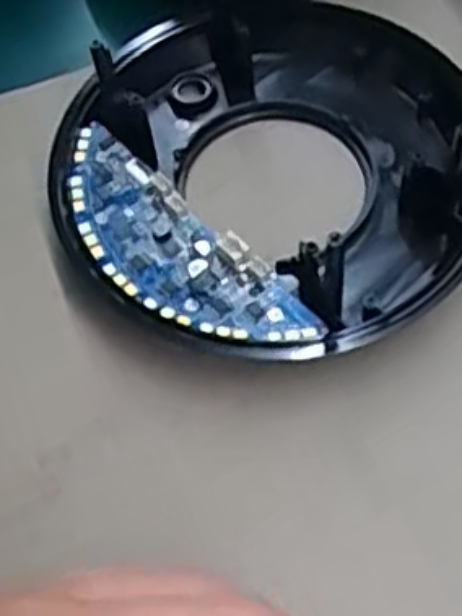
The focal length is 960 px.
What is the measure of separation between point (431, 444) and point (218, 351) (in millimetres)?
59

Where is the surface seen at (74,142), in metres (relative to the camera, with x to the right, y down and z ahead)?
(-0.049, -0.051, 0.295)

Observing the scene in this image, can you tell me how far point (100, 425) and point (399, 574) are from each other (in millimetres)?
84

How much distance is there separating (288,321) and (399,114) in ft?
0.277

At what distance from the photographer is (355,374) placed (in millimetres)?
254

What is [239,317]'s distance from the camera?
0.852ft

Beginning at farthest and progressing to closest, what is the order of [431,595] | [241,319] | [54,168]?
1. [54,168]
2. [241,319]
3. [431,595]

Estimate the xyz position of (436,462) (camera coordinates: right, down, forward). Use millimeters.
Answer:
(52, 38, 247)

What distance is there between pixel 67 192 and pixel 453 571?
147 millimetres

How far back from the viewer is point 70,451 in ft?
0.846

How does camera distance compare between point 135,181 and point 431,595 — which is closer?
point 431,595

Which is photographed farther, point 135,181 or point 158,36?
point 158,36

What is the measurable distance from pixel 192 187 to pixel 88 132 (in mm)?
37

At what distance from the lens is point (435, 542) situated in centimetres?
23.9

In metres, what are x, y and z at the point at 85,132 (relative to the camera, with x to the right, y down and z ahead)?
(-0.045, -0.054, 0.294)

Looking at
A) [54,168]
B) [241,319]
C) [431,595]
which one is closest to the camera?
[431,595]

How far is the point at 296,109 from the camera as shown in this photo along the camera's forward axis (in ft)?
0.995

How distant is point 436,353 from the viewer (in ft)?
0.836

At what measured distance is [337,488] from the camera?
246 millimetres

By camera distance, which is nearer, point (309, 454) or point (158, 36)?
point (309, 454)

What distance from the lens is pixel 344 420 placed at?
0.252 meters

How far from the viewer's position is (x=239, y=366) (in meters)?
0.255

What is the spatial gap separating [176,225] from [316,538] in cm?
9.3
